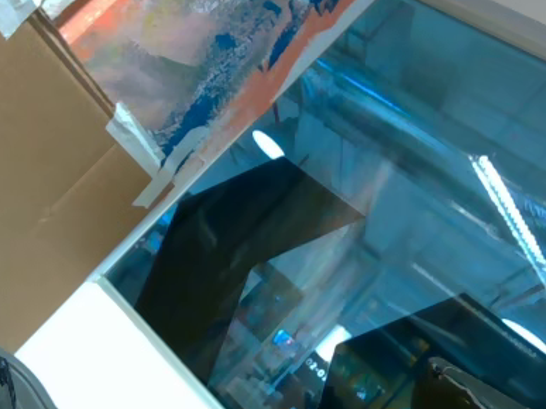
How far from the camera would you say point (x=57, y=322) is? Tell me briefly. Approximately 83.0 centimetres.
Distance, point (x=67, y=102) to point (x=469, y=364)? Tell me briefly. Approximately 74.3 centimetres.
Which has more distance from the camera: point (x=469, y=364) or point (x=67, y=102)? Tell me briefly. Point (x=469, y=364), by depth.
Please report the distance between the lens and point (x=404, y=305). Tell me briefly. Roughly 83.6 centimetres from the viewpoint.
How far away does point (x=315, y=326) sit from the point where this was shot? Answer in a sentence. The depth is 82.0 centimetres.
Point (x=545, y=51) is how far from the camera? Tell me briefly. Roughly 96.4 centimetres.
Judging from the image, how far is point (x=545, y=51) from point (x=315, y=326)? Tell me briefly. Straight line: 69.1 centimetres.
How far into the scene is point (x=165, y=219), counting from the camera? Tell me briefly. Maybe 93.2 centimetres.
